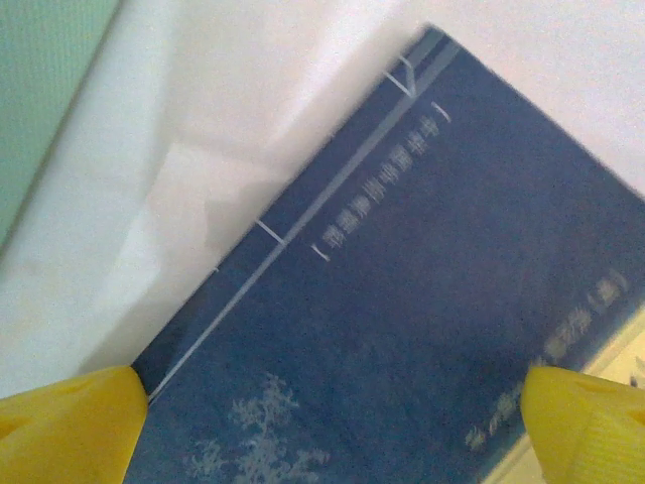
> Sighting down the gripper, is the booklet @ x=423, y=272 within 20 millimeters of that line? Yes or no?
No.
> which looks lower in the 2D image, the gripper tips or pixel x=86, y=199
The gripper tips.
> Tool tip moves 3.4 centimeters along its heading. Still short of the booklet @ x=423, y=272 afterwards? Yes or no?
No.
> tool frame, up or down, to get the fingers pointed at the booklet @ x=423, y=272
Up.
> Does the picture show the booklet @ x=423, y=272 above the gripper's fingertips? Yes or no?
Yes.
